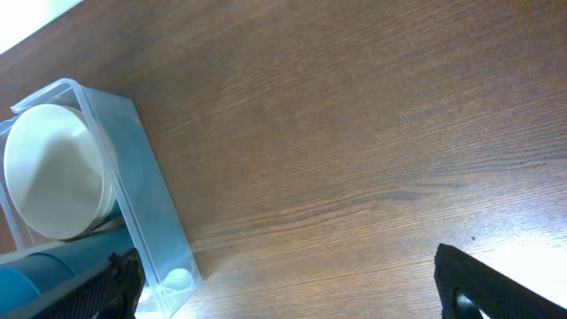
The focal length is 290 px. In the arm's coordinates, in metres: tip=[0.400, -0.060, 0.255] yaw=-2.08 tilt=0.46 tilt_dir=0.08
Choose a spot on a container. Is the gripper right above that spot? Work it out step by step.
Container: pixel (174, 279)
Going straight down, the gripper lands at: (340, 177)
Gap right in the picture ≈ -0.196 m
Gap up in the picture ≈ -0.129 m
Picture right, in the arm's axes = (cos(yaw), sin(yaw)) = (cos(-2.08), sin(-2.08)) = (-0.487, -0.873)
Picture up, in the arm's axes = (-sin(yaw), cos(yaw)) = (0.873, -0.487)
Move = gap right × picture right + gap up × picture up = -0.196 × (-0.487, -0.873) + (-0.129) × (0.873, -0.487) = (-0.017, 0.234) m
New position = tip + move = (0.400, -0.060) + (-0.017, 0.234) = (0.383, 0.174) m
Length of the move = √((-0.017)² + 0.234²) = 0.235 m
Lined up (within 0.02 m)? 0.235 ≥ 0.02, so no
